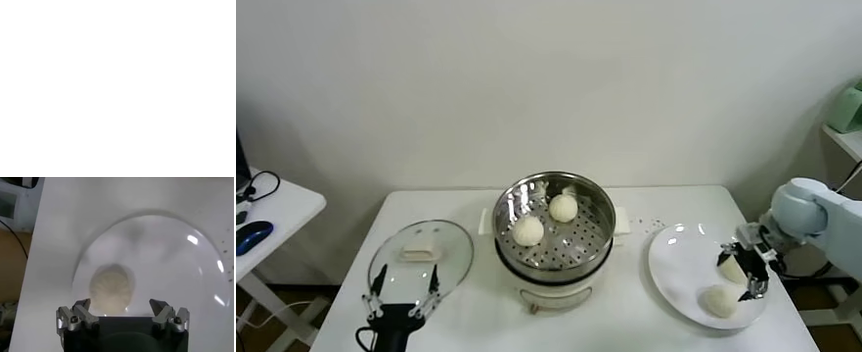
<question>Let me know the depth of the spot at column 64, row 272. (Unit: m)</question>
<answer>Roughly 0.307 m</answer>
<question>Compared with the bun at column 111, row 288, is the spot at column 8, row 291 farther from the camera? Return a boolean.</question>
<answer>True</answer>
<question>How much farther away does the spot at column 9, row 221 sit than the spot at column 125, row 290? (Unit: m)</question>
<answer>Roughly 0.447 m</answer>
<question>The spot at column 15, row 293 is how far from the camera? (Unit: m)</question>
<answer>Roughly 0.973 m</answer>
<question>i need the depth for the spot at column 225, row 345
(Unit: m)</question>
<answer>Roughly 0.352 m</answer>
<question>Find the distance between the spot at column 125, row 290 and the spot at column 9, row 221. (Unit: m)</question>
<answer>Roughly 0.766 m</answer>
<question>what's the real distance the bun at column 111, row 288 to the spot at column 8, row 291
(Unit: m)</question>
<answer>Roughly 0.950 m</answer>
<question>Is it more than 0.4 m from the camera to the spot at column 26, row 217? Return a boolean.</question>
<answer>True</answer>
